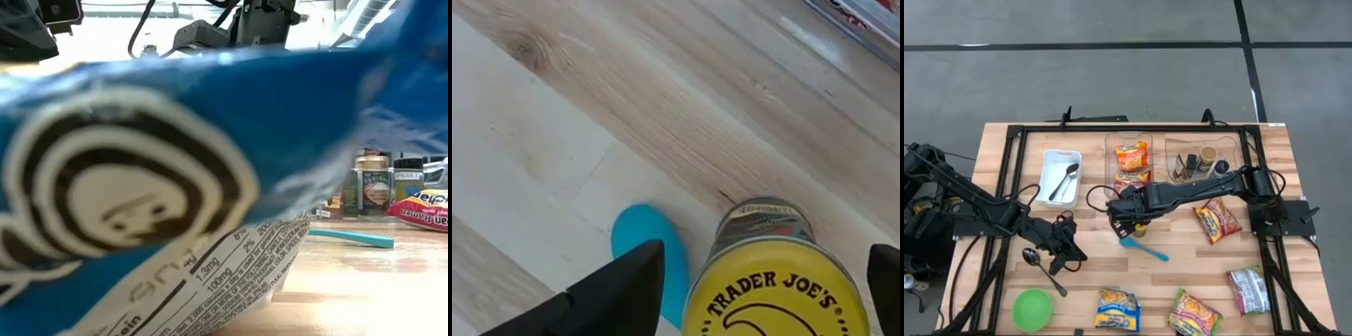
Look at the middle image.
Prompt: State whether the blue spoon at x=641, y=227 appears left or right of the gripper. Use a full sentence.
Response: The side of the gripper that the blue spoon at x=641, y=227 is on is the left.

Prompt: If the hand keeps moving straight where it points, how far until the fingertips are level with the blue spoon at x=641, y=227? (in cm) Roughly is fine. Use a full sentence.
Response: Looking down the gripper's axis, the fingertips are behind the blue spoon at x=641, y=227 by 9 centimetres.

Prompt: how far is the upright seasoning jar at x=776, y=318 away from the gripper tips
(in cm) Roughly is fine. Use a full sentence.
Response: Measured at the fingertips, my distance to the upright seasoning jar at x=776, y=318 is 2 centimetres.

